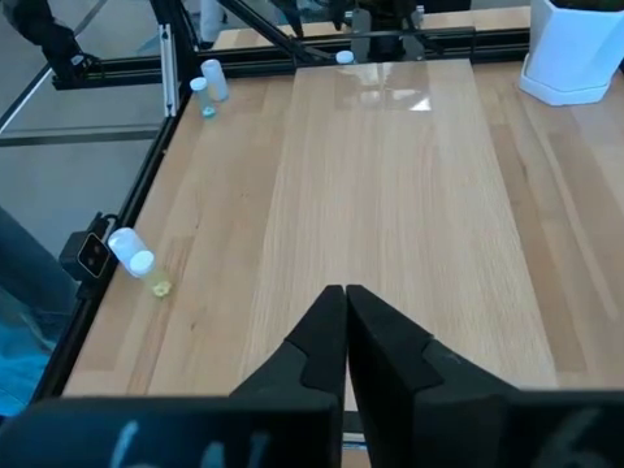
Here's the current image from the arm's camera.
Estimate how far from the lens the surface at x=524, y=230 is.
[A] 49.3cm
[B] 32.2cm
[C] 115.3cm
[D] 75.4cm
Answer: [A]
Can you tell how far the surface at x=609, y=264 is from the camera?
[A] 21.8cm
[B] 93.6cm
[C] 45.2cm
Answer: [C]
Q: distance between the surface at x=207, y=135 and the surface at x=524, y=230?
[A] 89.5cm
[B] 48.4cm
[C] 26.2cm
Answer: [B]
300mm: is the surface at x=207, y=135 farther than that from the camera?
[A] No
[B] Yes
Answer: [B]
